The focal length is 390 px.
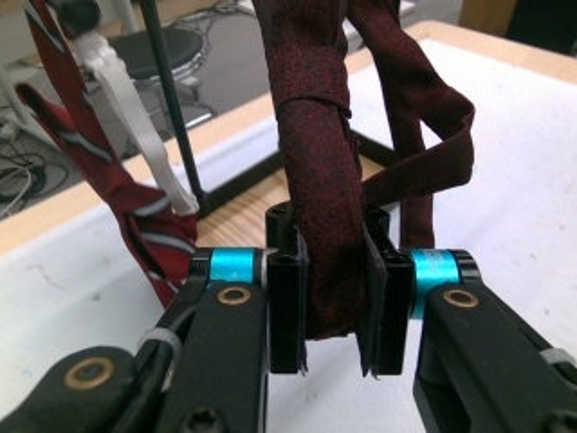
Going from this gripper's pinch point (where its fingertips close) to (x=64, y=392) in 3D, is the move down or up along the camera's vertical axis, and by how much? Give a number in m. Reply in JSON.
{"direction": "down", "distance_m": 0.017}

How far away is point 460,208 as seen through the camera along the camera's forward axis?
0.311 meters

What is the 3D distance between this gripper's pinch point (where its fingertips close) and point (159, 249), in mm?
94

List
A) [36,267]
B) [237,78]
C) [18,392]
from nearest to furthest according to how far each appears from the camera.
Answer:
[18,392] < [36,267] < [237,78]

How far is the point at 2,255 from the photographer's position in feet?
0.989

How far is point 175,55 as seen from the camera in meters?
1.070

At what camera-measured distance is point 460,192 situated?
324 mm

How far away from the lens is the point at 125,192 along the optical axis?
0.183m

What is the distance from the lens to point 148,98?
1.747 m

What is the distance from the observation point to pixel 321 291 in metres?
0.085

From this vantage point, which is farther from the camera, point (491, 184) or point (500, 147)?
point (500, 147)

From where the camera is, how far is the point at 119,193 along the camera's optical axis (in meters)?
0.184

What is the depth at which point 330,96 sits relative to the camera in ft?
0.259

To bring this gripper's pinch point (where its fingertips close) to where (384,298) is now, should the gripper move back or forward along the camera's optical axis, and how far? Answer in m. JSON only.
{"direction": "back", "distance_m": 0.034}

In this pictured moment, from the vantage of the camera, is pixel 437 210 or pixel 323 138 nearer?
pixel 323 138

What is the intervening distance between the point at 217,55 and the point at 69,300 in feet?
6.613

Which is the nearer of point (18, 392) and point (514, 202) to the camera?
point (18, 392)

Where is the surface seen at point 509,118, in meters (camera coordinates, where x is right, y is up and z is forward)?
(0.224, 0.100, 0.395)

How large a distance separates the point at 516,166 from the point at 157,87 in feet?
3.149

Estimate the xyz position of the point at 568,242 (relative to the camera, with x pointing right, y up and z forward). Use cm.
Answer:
(20.4, -1.9, 28.3)

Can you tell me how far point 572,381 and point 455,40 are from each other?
2.053 ft

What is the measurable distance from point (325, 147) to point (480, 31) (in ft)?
7.704

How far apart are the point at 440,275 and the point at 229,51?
2206mm

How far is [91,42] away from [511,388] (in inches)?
7.39

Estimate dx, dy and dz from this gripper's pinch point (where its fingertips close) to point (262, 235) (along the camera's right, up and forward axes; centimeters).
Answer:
(-2.9, -0.8, 17.7)

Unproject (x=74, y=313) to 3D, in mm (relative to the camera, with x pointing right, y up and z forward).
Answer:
(-145, -65, 262)

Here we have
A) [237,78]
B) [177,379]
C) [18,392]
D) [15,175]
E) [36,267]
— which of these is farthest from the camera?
[237,78]
